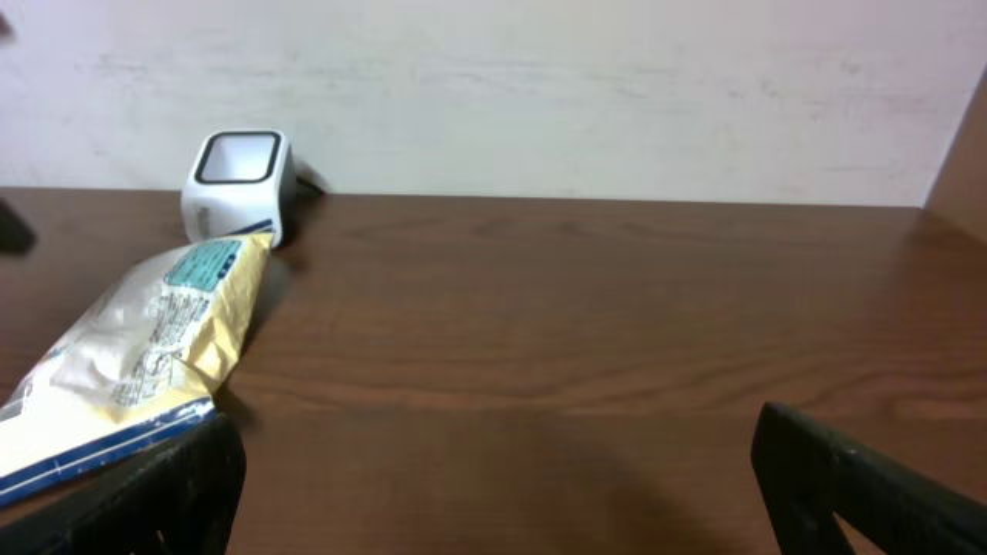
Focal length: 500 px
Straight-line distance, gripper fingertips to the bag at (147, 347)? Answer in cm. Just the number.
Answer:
29.8
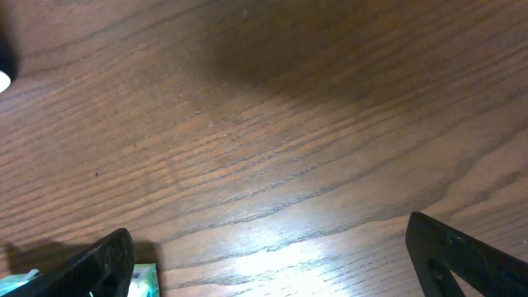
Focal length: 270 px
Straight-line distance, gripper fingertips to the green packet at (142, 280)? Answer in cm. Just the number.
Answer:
13.0
